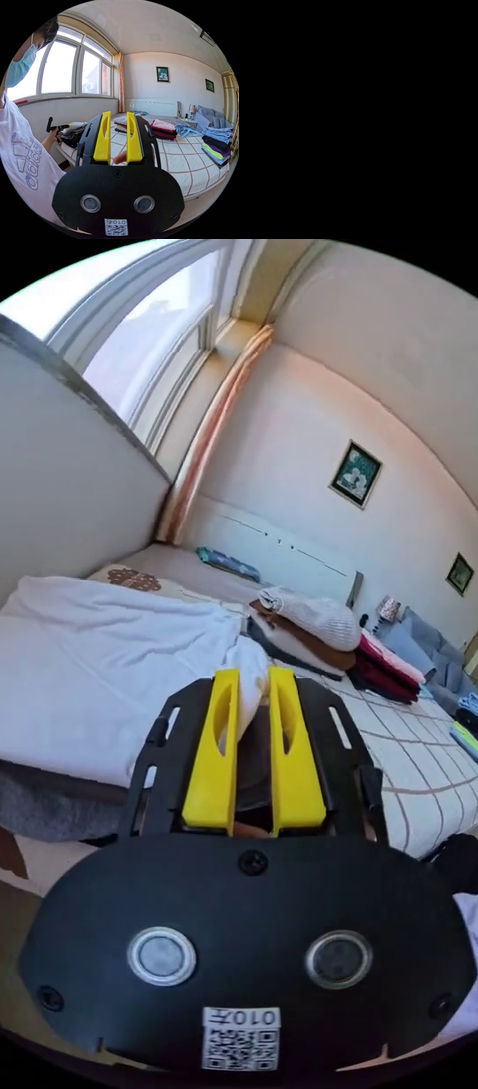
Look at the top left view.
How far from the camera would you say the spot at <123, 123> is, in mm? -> 920 mm
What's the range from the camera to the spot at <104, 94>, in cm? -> 225.5 cm
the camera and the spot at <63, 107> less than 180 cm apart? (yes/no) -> Yes
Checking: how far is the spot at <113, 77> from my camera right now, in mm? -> 2361 mm
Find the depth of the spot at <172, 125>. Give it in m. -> 0.706 m
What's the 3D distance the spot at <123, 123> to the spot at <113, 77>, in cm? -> 226.5 cm
